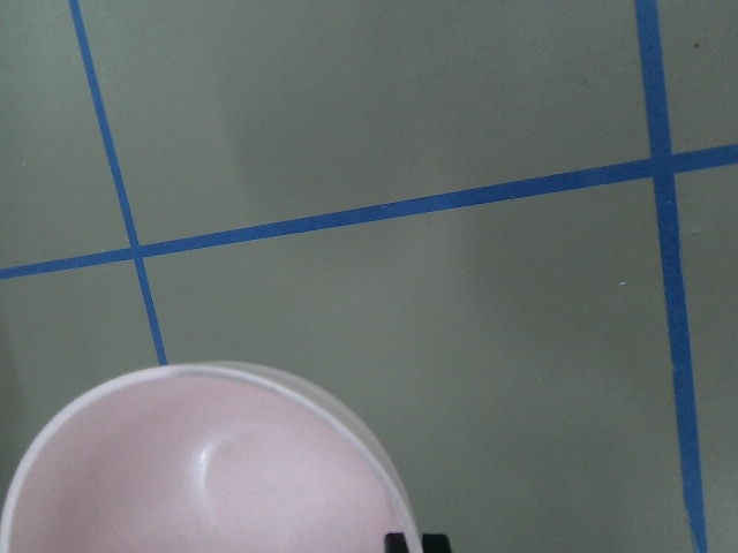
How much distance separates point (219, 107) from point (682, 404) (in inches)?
14.14

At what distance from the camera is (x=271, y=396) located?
194 millimetres

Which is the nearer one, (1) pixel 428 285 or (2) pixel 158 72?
(1) pixel 428 285

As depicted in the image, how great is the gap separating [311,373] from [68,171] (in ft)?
0.917

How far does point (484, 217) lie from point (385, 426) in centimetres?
16.6

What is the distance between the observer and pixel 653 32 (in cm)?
27.7

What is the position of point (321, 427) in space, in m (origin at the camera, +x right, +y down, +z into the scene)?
(-0.017, 0.055, 0.194)

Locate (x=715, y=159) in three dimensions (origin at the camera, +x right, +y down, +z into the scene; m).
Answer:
(0.181, -0.061, 0.277)

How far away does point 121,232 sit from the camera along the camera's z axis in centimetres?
45.1

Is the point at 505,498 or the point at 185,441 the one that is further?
the point at 505,498

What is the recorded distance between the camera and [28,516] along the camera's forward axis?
173 mm

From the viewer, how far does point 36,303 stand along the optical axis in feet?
1.678

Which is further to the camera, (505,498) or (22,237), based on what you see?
(22,237)

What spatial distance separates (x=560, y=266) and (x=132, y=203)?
338mm

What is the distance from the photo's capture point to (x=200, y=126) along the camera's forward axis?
0.400 metres

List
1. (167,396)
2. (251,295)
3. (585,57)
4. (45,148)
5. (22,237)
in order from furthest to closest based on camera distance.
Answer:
(22,237) → (45,148) → (251,295) → (585,57) → (167,396)

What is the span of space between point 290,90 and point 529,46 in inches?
6.23

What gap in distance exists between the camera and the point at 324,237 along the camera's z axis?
0.377 metres

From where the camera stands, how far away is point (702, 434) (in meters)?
0.303

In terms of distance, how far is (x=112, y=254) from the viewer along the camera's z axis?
1.510ft

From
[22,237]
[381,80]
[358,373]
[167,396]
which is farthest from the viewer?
[22,237]

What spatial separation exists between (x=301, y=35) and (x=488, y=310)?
21.9 centimetres

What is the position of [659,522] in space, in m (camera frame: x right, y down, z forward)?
(0.176, 0.149, 0.321)
